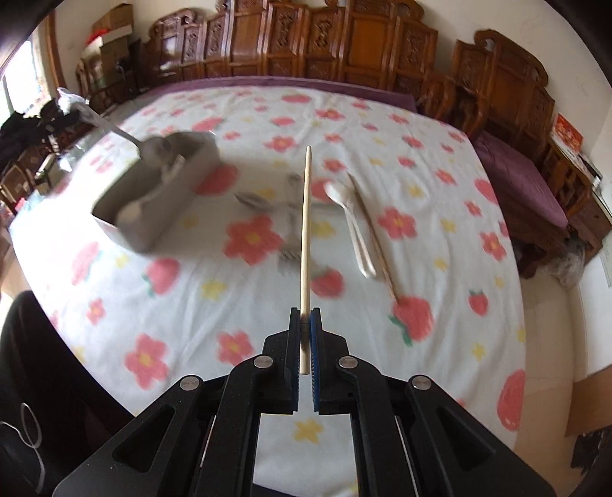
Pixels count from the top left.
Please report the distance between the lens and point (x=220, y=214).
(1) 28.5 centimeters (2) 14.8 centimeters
1
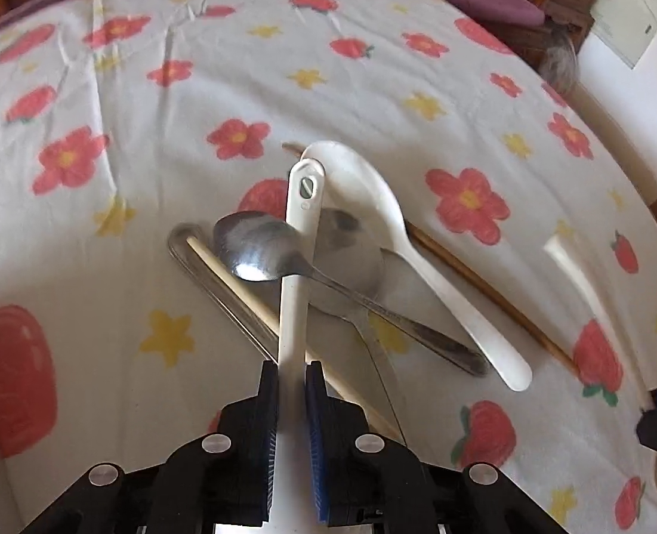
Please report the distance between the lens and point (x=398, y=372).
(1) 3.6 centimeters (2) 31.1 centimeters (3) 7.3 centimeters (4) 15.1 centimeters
4
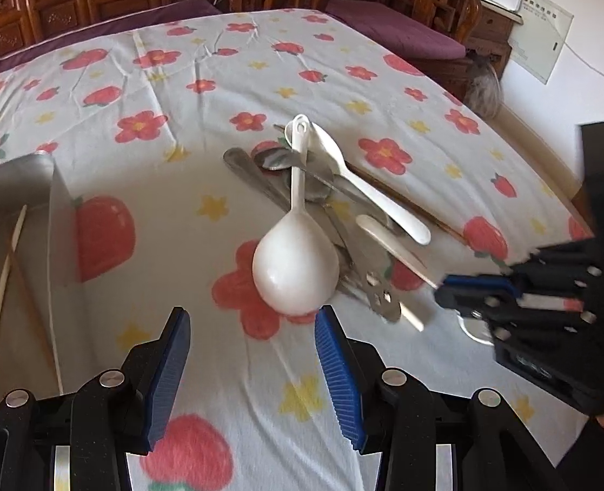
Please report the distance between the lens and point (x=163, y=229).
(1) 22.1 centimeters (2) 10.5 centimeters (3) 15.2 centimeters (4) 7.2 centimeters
1
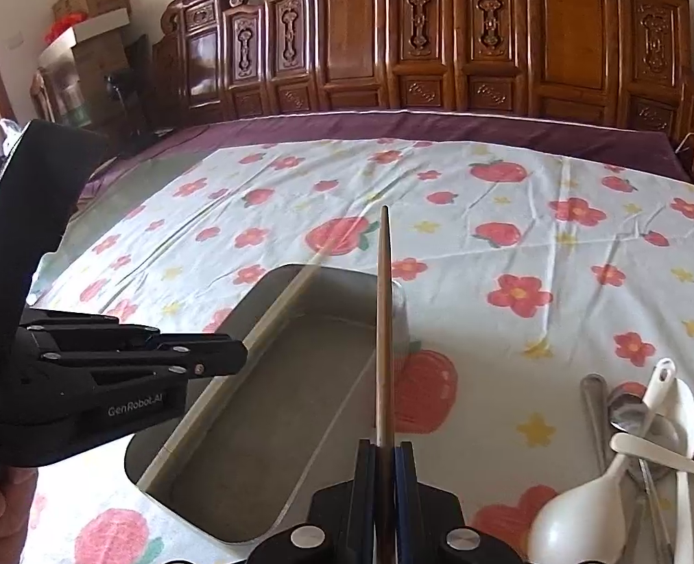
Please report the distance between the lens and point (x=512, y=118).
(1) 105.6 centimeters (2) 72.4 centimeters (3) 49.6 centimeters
1
